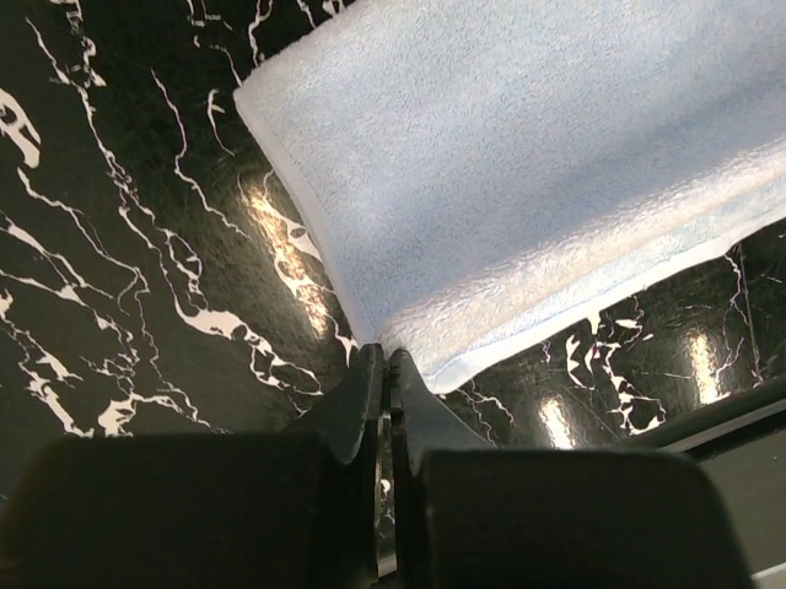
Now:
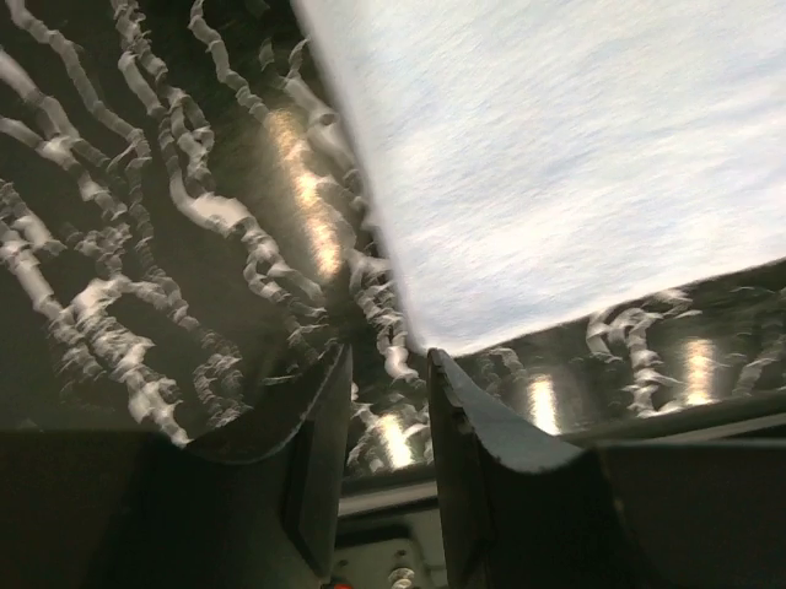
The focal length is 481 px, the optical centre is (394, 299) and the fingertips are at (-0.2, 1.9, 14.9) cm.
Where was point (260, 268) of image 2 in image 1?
[258, 366]
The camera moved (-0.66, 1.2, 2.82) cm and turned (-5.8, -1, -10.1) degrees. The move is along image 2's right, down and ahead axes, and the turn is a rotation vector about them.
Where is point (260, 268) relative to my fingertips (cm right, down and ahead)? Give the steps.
Same point in image 1: (258, 366)
Lens distortion: small
Corrected for the turn = (258, 366) rotated by (5.8, 1, 10.1) degrees = (263, 293)
Shift in y = 293 - 268 = 25 px
Pixels from centre = 293 - 299 = -6 px
Depth = (focal length * move down - pixels from centre * move ahead) / shift = (481 * 1.2 - (-6) * 2.82) / 25 = (577.2 - (-16.92)) / 25 = 594.12 / 25 = 23.8 cm
Right of the camera = (x - centre x) * depth / focal length = (260 - 394) * 23.8 / 481 = -6.6 cm
Down from the camera = (y - centre y) * depth / focal length = (268 - 299) * 23.8 / 481 = -1.5 cm
Offset = (right, down, depth) - fingertips = (-6.6, -1.5, 23.8) - (-0.2, 1.9, 14.9) = (-6.4, -3.4, 8.9) cm
Between the fingers? no
